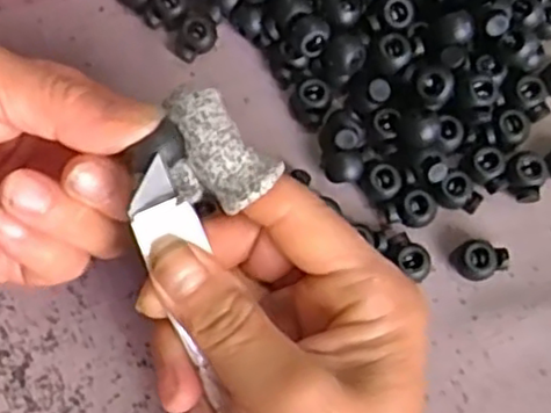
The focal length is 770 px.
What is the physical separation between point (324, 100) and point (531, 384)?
0.438 feet

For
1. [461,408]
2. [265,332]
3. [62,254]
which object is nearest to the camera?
[265,332]

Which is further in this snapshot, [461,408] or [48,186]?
[461,408]

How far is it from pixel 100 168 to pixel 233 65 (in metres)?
0.108

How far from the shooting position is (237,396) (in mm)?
212

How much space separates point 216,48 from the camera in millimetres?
318

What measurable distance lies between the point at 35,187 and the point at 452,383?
0.167 m

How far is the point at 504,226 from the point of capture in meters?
0.304

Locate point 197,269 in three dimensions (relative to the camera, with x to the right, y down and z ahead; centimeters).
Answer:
(-2.2, 1.8, 22.0)

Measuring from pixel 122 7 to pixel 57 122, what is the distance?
0.117 meters

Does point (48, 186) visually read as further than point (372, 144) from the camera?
No

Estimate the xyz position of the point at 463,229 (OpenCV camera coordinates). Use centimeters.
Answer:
(7.3, 0.9, 30.4)

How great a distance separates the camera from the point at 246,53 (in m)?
0.320

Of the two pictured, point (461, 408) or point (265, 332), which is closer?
point (265, 332)

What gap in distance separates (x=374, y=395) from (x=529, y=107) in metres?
0.149

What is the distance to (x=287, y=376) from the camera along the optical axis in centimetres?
20.9

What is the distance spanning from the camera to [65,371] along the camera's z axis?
288mm

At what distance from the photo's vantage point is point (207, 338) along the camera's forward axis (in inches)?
8.52

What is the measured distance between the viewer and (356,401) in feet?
0.697

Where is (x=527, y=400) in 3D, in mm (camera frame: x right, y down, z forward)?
(94, 72, 290)

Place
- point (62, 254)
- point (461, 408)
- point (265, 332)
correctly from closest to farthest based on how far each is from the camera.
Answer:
point (265, 332), point (62, 254), point (461, 408)

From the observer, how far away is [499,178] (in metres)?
0.300

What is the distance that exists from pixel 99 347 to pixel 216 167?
0.104m
